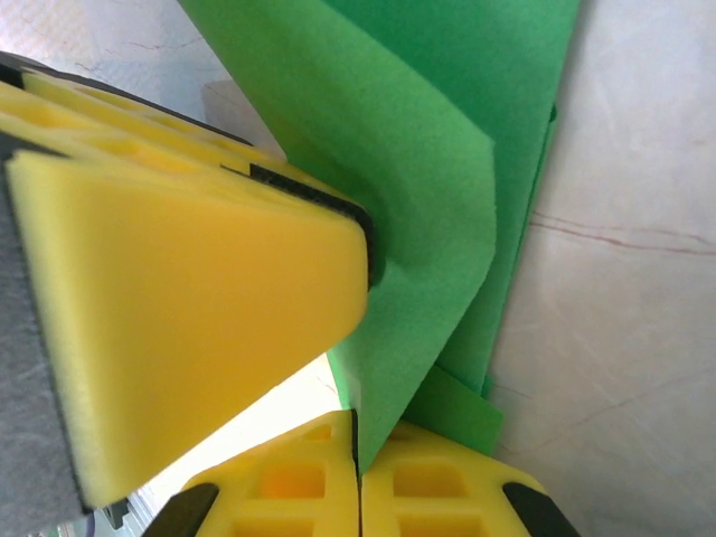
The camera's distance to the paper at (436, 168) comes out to 5.8 cm.
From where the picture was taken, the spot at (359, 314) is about 6.2 cm away.
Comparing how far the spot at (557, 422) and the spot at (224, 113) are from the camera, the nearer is the spot at (557, 422).
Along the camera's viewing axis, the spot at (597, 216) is 5.4 cm out.
